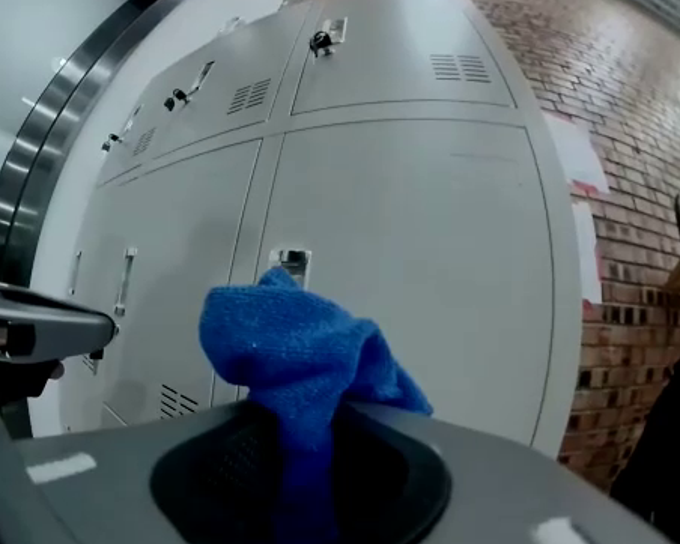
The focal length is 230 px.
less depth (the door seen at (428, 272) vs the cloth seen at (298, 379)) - the cloth
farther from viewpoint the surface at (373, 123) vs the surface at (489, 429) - the surface at (373, 123)
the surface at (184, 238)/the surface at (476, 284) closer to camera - the surface at (476, 284)
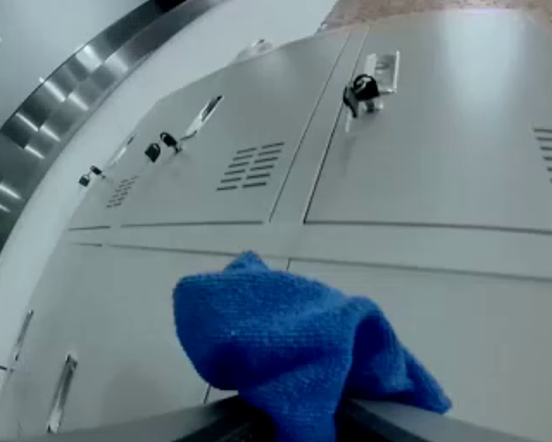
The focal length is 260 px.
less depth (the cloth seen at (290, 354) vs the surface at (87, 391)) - the cloth seen at (290, 354)
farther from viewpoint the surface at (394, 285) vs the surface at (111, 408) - the surface at (111, 408)
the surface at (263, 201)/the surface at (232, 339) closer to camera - the surface at (232, 339)
